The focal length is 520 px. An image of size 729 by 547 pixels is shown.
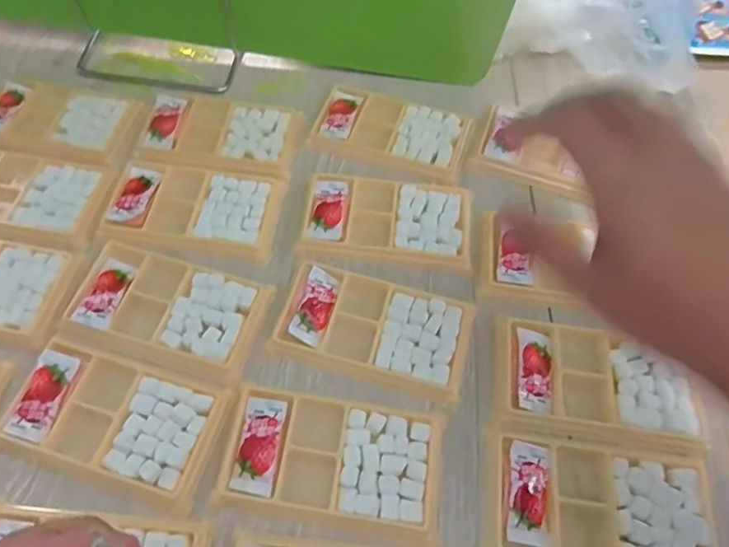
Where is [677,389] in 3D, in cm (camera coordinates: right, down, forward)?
(21.1, 7.8, 36.3)

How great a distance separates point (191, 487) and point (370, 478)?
11.1 cm

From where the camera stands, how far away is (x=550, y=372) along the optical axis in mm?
367

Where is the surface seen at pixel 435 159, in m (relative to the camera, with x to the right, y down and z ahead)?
(0.061, -0.098, 0.456)

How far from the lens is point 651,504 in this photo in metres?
0.326

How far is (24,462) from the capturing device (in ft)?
1.084

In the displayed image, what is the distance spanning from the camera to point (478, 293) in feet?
1.310

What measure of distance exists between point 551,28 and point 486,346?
0.336m

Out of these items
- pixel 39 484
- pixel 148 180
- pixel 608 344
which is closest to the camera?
pixel 39 484

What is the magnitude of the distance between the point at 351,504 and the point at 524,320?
0.174m

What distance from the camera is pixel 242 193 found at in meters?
0.427

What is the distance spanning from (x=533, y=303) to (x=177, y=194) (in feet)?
0.957

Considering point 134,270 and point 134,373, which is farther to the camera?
point 134,270

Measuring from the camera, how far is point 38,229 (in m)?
0.403

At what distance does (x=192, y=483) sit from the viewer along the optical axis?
1.054ft

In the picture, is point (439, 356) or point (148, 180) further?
point (148, 180)

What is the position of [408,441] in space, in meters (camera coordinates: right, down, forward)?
(0.028, 0.108, 0.339)

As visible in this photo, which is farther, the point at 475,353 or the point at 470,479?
the point at 475,353

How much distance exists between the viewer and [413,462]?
332mm

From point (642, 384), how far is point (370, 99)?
1.048 feet

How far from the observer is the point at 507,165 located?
0.454m

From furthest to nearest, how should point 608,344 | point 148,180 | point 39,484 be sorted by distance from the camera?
point 148,180, point 608,344, point 39,484

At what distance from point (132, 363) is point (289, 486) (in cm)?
13.5
